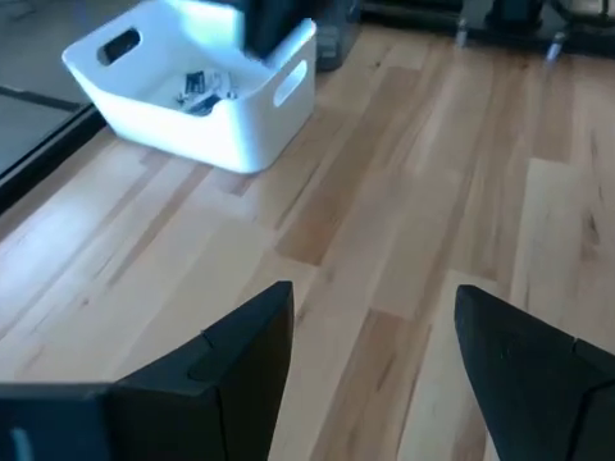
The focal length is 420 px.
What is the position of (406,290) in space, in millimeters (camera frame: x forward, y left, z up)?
(283, -69, -41)

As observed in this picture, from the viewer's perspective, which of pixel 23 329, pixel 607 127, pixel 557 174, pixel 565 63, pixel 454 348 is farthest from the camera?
pixel 565 63

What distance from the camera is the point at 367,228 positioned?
323 mm

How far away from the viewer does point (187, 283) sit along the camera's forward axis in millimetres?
307

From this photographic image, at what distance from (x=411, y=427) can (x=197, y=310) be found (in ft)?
0.52

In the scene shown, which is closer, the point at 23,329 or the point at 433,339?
the point at 433,339

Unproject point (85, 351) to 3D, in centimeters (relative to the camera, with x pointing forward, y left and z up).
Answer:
(28.0, 14.3, -7.9)

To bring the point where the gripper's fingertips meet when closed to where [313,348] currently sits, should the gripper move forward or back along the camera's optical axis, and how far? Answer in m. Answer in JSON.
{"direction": "forward", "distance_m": 0.156}

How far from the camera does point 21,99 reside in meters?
2.27

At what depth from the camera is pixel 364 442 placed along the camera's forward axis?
0.22 meters

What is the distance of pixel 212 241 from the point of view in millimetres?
330

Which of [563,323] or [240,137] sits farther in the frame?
[240,137]

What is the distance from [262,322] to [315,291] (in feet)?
0.70

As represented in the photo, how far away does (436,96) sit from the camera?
0.43m

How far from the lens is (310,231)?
0.33 metres

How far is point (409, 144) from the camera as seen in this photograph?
38.4 centimetres

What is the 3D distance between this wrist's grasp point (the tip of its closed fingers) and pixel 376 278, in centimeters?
18.7

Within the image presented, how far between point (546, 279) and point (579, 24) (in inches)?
14.44

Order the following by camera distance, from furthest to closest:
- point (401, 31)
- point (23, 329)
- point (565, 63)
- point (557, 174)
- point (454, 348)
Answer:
point (401, 31) > point (565, 63) > point (557, 174) > point (23, 329) > point (454, 348)

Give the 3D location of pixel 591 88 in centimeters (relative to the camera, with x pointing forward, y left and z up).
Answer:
(41.6, -30.4, 15.2)

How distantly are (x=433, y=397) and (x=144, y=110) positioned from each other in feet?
1.04

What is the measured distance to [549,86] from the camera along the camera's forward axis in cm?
42.6

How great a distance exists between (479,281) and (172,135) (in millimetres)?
282

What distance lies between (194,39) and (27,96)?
230.0 centimetres

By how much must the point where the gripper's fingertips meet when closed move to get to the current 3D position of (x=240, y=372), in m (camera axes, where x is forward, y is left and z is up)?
(-0.043, 0.030, -0.002)

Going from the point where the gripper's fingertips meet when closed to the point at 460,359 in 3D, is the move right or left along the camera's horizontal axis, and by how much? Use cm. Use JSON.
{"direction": "right", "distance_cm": 7.5}
